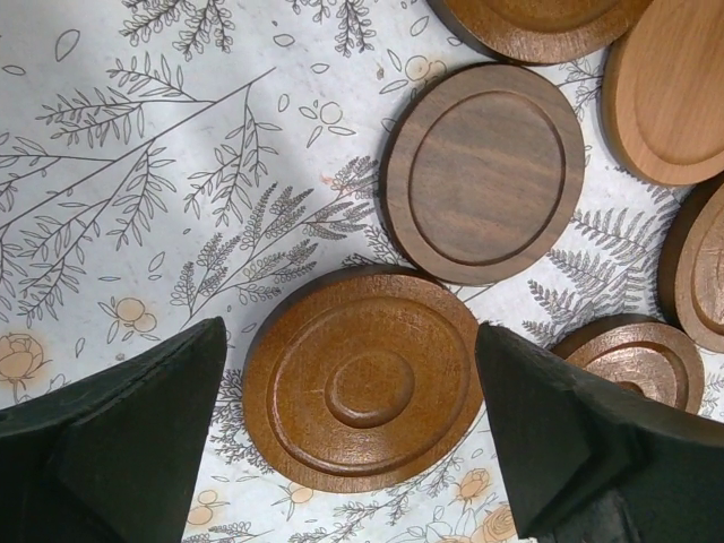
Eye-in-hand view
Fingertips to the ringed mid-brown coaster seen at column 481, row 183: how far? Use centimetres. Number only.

9.1

